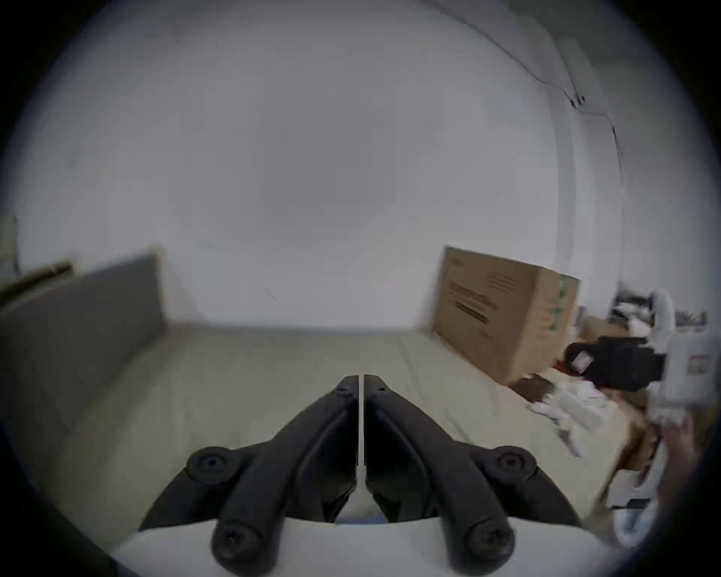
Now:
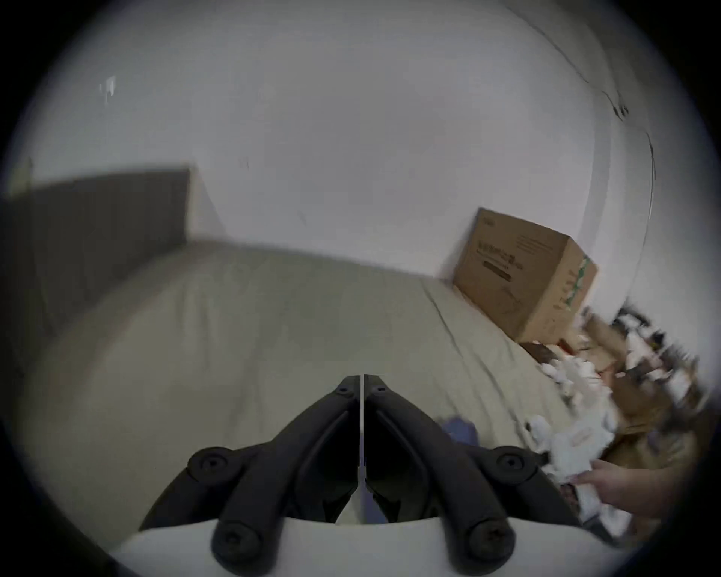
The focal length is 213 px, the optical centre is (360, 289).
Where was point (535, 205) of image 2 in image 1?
[505, 228]
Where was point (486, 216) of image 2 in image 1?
[453, 256]
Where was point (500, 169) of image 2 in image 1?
[462, 203]
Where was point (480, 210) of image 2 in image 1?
[447, 248]
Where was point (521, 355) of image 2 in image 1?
[504, 400]
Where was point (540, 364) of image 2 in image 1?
[531, 403]
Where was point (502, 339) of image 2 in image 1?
[483, 387]
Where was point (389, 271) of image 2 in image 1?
[363, 333]
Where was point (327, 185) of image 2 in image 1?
[287, 260]
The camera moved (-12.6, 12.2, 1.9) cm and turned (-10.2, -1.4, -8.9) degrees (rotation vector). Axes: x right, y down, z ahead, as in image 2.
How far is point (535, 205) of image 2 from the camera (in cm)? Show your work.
In image 1: (505, 228)
Lens distortion: too large to triangulate
Estimated depth ~ 107.4 cm
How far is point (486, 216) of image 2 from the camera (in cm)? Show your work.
In image 1: (453, 256)
Lens distortion: too large to triangulate
Estimated depth ~ 102.2 cm
